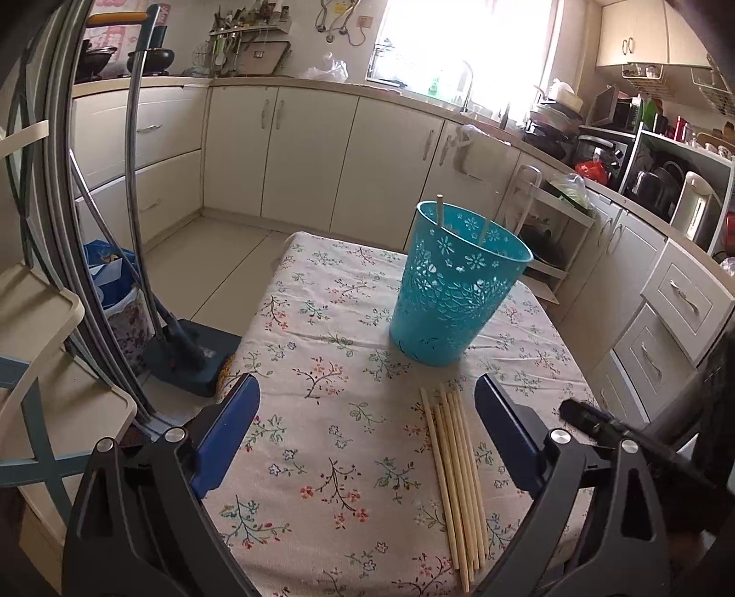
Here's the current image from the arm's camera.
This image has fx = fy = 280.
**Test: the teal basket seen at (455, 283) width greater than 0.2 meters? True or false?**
false

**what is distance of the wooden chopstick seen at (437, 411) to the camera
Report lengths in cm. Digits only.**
26.7

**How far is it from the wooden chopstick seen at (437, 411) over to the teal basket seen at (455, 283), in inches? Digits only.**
5.2

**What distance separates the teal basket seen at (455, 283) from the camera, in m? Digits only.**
0.252

